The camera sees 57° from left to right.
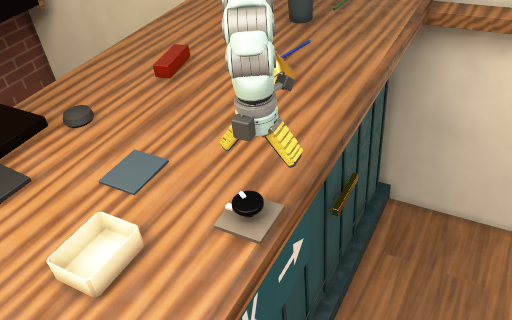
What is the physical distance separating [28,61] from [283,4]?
1975 millimetres

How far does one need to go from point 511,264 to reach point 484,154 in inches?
18.81

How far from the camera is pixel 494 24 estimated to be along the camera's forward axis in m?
1.532

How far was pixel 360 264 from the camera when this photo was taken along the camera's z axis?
6.649 feet

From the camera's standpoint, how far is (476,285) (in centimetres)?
189.4

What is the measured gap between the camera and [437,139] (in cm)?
200.0

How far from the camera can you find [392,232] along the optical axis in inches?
84.71

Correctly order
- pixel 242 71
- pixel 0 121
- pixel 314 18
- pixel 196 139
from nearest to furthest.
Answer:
pixel 242 71 → pixel 196 139 → pixel 0 121 → pixel 314 18

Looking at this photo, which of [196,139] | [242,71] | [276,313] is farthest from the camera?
[276,313]

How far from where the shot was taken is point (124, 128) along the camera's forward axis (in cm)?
116.2

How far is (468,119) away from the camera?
1.878m

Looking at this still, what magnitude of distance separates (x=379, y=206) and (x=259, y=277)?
1.474 metres

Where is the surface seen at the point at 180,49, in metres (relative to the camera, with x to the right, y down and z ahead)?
(-0.227, -0.331, 1.401)

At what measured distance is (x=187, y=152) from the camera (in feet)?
3.480

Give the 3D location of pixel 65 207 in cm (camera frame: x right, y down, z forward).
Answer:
(-38.8, 9.7, 95.1)

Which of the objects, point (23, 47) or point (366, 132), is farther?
point (23, 47)

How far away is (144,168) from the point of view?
1.016 m

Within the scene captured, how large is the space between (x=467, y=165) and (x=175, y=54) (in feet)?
4.421

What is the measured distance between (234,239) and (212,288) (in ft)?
0.355

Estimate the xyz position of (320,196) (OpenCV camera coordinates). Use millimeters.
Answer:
(203, 115, 1470)

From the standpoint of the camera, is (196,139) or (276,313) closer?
(196,139)

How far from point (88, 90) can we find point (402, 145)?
1.381 metres

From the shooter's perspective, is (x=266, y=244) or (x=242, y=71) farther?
(x=266, y=244)
